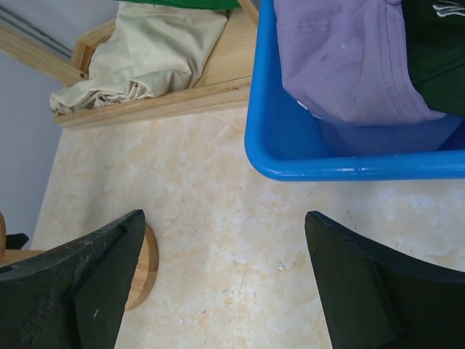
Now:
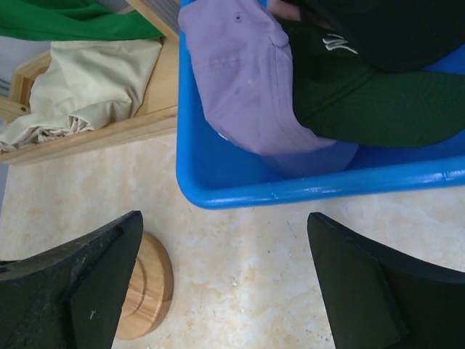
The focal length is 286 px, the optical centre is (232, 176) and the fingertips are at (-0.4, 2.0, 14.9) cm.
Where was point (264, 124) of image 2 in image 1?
[365, 87]
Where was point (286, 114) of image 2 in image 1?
[398, 75]
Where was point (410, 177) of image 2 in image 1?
out of view
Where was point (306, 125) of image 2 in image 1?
[419, 90]
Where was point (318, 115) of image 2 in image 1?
[426, 84]
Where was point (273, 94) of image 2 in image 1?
[383, 53]
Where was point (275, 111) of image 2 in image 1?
[384, 72]
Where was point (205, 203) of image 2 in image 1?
[274, 174]
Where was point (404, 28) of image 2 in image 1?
out of view
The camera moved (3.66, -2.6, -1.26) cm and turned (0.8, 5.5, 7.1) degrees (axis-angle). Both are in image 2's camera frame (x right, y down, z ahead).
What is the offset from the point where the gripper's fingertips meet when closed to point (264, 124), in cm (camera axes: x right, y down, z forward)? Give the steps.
Same point in image 1: (365, 87)
Lens distortion: small
Corrected for the turn = (365, 87) rotated by (-0.8, -5.5, -7.1) degrees = (321, 81)
Shift in x = 321 - 264 = 57 px
Pixels from centre = 321 - 232 = 89 px
Depth = (focal length * move right - pixels from centre * move ahead) / shift = (286 * 3.66 - 89 * (-1.26)) / 57 = (1046.76 - (-112.14)) / 57 = 1158.9 / 57 = 20.3 cm
Right of the camera = (x - centre x) * depth / focal length = (264 - 232) * 20.3 / 286 = 2.3 cm
Down from the camera = (y - centre y) * depth / focal length = (124 - 176) * 20.3 / 286 = -3.7 cm
From the fingertips = (right, down, depth) - fingertips = (2.3, -3.7, 20.3) - (-0.4, 2.0, 14.9) = (2.7, -5.7, 5.4) cm
If I closed now, would that point be between the fingertips? no
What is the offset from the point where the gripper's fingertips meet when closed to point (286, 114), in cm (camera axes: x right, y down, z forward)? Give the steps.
Same point in image 1: (398, 75)
Lens distortion: small
Corrected for the turn = (398, 75) rotated by (-0.8, -5.5, -7.1) degrees = (350, 67)
Shift in x = 350 - 286 = 64 px
Pixels from centre = 350 - 232 = 118 px
Depth = (focal length * move right - pixels from centre * move ahead) / shift = (286 * 3.66 - 118 * (-1.26)) / 64 = (1046.76 - (-148.68)) / 64 = 1195.44 / 64 = 18.7 cm
Right of the camera = (x - centre x) * depth / focal length = (286 - 232) * 18.7 / 286 = 3.5 cm
Down from the camera = (y - centre y) * depth / focal length = (114 - 176) * 18.7 / 286 = -4.1 cm
From the fingertips = (right, down, depth) - fingertips = (3.5, -4.1, 18.7) - (-0.4, 2.0, 14.9) = (3.9, -6.1, 3.8) cm
If I closed now, would that point be between the fingertips? no
